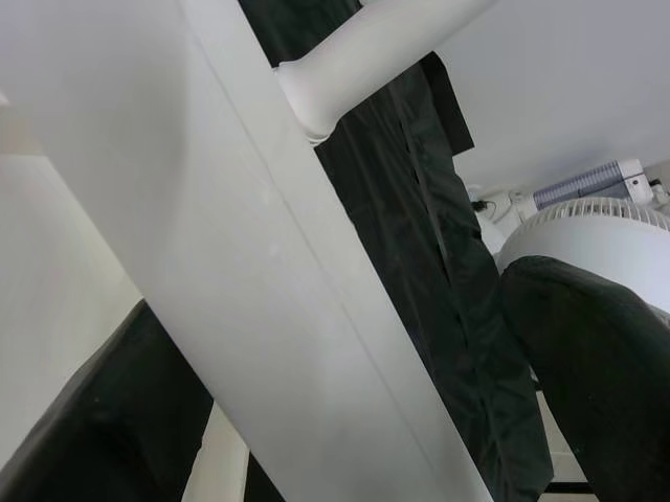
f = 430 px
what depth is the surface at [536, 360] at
85 millimetres.

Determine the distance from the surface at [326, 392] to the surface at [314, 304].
14 millimetres.

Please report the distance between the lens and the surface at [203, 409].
71 millimetres.

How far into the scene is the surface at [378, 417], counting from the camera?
66 millimetres.

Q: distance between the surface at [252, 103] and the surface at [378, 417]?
50 millimetres.

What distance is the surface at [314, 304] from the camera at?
61 millimetres.

